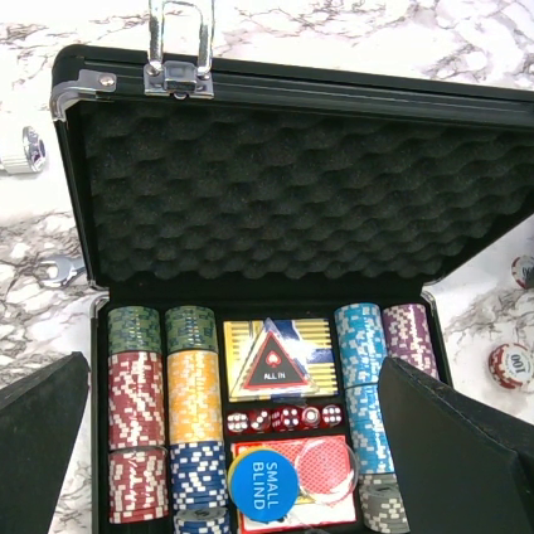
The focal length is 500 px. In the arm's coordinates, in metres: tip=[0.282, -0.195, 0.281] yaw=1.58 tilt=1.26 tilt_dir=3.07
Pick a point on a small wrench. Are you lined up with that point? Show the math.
Small wrench: at (68, 267)
Going straight down, the gripper lands at: (172, 446)
Gap right in the image ≈ -0.094 m
Gap up in the image ≈ 0.148 m
Image right, in the arm's axes = (cos(yaw), sin(yaw)) = (cos(1.58), sin(1.58)) = (-0.009, 1.000)
Image up, in the arm's axes = (-sin(yaw), cos(yaw)) = (-1.000, -0.009)
Move = gap right × image right + gap up × image up = -0.094 × (-0.009, 1.000) + 0.148 × (-1.000, -0.009) = (-0.147, -0.095) m
Goal = tip + move = (0.282, -0.195) + (-0.147, -0.095) = (0.135, -0.290) m
Length of the move = √((-0.147)² + (-0.095)²) = 0.175 m
Lined up (within 0.02 m)? 0.175 ≥ 0.02, so no
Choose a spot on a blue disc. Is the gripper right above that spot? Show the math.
Blue disc: at (265, 485)
Going straight down, the gripper lands at: (172, 446)
Gap right in the image ≈ 0.068 m
Gap up in the image ≈ -0.027 m
Image right, in the arm's axes = (cos(yaw), sin(yaw)) = (cos(1.58), sin(1.58)) = (-0.009, 1.000)
Image up, in the arm's axes = (-sin(yaw), cos(yaw)) = (-1.000, -0.009)
Move = gap right × image right + gap up × image up = 0.068 × (-0.009, 1.000) + (-0.027) × (-1.000, -0.009) = (0.026, 0.068) m
Goal = tip + move = (0.282, -0.195) + (0.026, 0.068) = (0.308, -0.127) m
Length of the move = √(0.026² + 0.068²) = 0.073 m
Lined up (within 0.02 m)? 0.073 ≥ 0.02, so no
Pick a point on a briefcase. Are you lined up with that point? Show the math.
Briefcase: at (247, 192)
Going straight down, the gripper lands at: (172, 446)
Gap right in the image ≈ 0.026 m
Gap up in the image ≈ 0.134 m
Image right, in the arm's axes = (cos(yaw), sin(yaw)) = (cos(1.58), sin(1.58)) = (-0.009, 1.000)
Image up, in the arm's axes = (-sin(yaw), cos(yaw)) = (-1.000, -0.009)
Move = gap right × image right + gap up × image up = 0.026 × (-0.009, 1.000) + 0.134 × (-1.000, -0.009) = (-0.134, 0.025) m
Goal = tip + move = (0.282, -0.195) + (-0.134, 0.025) = (0.148, -0.170) m
Length of the move = √((-0.134)² + 0.025²) = 0.136 m
Lined up (within 0.02 m)? 0.136 ≥ 0.02, so no
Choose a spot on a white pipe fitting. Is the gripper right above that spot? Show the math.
White pipe fitting: at (18, 154)
Going straight down, the gripper lands at: (172, 446)
Gap right in the image ≈ -0.142 m
Gap up in the image ≈ 0.232 m
Image right, in the arm's axes = (cos(yaw), sin(yaw)) = (cos(1.58), sin(1.58)) = (-0.009, 1.000)
Image up, in the arm's axes = (-sin(yaw), cos(yaw)) = (-1.000, -0.009)
Move = gap right × image right + gap up × image up = -0.142 × (-0.009, 1.000) + 0.232 × (-1.000, -0.009) = (-0.231, -0.144) m
Goal = tip + move = (0.282, -0.195) + (-0.231, -0.144) = (0.051, -0.339) m
Length of the move = √((-0.231)² + (-0.144)²) = 0.272 m
Lined up (within 0.02 m)? 0.272 ≥ 0.02, so no
